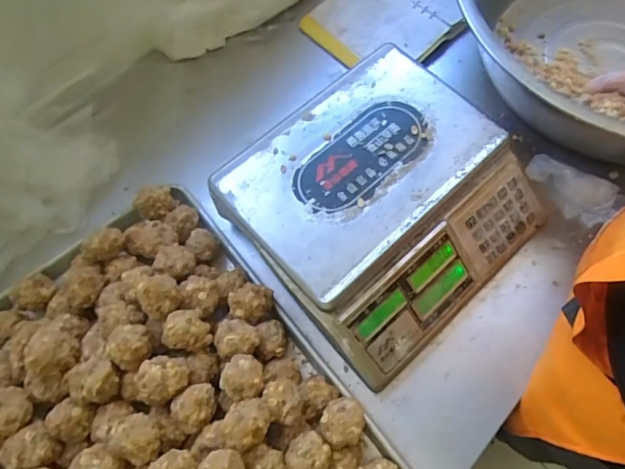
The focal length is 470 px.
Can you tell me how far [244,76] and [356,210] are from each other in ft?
1.331

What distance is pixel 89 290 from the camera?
2.032 feet

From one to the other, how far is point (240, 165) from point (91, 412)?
313 millimetres

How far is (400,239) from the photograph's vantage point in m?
0.525

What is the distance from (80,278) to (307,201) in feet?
0.963

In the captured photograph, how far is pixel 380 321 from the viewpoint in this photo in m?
0.540

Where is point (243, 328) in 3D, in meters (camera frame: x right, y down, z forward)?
(-0.076, 0.107, 0.566)

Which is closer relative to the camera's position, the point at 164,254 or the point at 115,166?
the point at 164,254

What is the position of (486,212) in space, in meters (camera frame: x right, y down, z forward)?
(0.221, -0.028, 0.565)

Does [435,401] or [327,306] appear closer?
[327,306]

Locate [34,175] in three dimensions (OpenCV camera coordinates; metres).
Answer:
(-0.384, -0.086, 0.714)

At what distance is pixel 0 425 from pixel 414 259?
1.516 feet

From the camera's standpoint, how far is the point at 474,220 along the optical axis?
22.15 inches

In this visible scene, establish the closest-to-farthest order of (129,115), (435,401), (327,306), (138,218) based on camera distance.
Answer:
1. (327,306)
2. (435,401)
3. (138,218)
4. (129,115)

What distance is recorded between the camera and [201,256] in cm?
64.5

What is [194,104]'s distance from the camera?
830 millimetres

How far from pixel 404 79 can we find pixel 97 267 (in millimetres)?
467

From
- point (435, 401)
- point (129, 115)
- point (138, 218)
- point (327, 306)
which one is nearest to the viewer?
point (327, 306)

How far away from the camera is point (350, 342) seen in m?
0.531

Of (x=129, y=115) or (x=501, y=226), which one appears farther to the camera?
(x=129, y=115)

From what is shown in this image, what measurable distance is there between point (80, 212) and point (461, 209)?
1.792 ft

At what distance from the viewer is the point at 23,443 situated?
547mm

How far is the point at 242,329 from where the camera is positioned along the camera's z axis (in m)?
0.564
